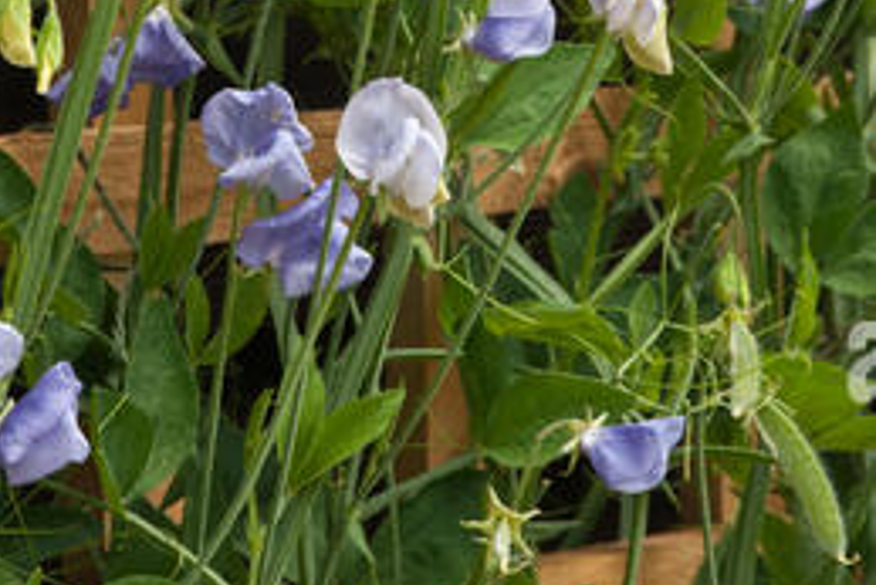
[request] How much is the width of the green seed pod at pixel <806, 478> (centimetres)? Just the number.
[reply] 1.2
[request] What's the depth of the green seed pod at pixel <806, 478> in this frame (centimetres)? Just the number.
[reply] 112.0
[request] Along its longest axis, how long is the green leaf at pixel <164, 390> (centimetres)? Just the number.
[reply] 5.5
